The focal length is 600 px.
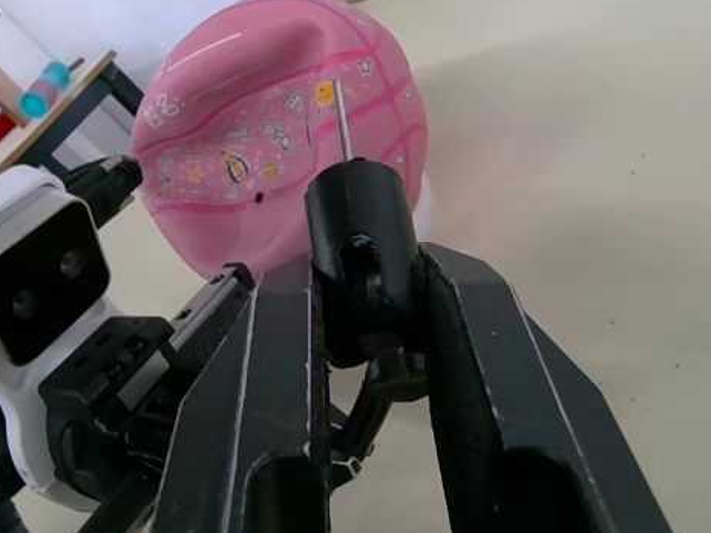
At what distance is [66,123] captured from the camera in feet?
4.324

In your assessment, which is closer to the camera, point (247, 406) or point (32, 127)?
point (247, 406)

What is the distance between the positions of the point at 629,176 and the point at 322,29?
0.159 metres

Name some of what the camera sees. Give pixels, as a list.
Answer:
- needle (342, 120)

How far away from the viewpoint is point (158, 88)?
12.63 inches

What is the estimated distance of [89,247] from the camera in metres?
0.184

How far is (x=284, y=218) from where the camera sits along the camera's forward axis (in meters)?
0.297

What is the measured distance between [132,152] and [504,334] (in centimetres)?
33.8

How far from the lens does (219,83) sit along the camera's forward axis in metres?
0.299

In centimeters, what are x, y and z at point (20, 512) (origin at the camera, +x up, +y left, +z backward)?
(-17.1, 23.2, -40.3)

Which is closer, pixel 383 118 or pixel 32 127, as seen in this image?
pixel 383 118

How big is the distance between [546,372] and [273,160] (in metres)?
0.263

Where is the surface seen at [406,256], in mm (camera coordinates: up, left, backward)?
(2, -8, -94)

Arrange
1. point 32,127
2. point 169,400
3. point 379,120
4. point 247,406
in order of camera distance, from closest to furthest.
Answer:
point 247,406
point 169,400
point 379,120
point 32,127

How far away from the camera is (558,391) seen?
68 millimetres

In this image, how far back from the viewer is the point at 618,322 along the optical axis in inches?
9.66

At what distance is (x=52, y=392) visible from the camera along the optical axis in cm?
17.9

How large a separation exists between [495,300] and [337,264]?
25 millimetres
